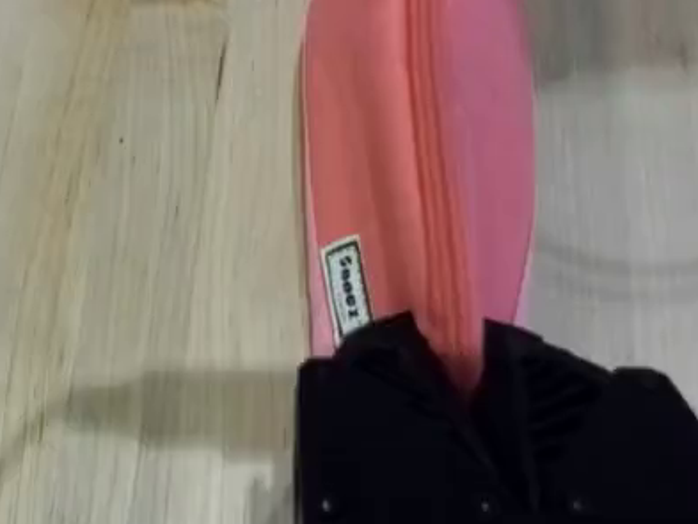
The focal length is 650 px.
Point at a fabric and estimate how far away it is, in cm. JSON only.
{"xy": [418, 54], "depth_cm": 19.5}
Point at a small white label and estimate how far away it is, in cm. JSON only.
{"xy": [350, 309], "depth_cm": 21.5}
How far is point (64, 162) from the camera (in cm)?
28.9
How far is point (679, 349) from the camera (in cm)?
26.5
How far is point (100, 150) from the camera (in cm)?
29.0
